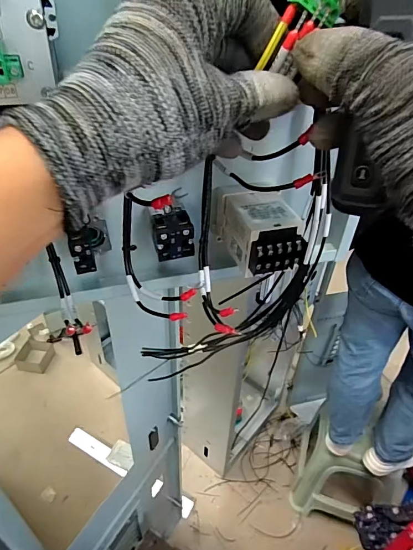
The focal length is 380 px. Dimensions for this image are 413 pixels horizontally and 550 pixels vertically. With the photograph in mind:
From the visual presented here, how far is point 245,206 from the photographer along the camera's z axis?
1.012 ft

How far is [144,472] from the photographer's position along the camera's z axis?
1032mm

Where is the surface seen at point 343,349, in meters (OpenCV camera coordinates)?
(0.406, 0.220, 1.125)

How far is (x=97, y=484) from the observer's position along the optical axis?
1.619 m

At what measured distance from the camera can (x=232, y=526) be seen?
1530 mm

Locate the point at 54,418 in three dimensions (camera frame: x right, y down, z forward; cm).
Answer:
(-73.1, 69.1, 182.8)

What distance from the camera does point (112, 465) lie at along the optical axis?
5.496ft

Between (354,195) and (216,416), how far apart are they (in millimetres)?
1553

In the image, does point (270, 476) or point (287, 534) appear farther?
point (270, 476)

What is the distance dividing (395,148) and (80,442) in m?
1.904

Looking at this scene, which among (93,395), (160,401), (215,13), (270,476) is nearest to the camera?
(215,13)

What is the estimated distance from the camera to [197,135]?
0.155m

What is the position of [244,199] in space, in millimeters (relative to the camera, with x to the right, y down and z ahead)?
(32, -63, 315)

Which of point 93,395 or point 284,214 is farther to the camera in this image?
point 93,395

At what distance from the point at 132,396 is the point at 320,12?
0.822 metres

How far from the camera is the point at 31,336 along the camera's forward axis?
2179mm

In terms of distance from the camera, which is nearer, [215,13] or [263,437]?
[215,13]

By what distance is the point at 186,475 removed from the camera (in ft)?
5.411

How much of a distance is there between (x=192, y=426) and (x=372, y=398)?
2.659 feet

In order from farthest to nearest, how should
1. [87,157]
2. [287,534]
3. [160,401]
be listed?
[287,534] > [160,401] > [87,157]

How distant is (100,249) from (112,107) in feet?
0.622

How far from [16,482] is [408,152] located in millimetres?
1855

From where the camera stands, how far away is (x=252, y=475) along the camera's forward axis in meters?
1.681
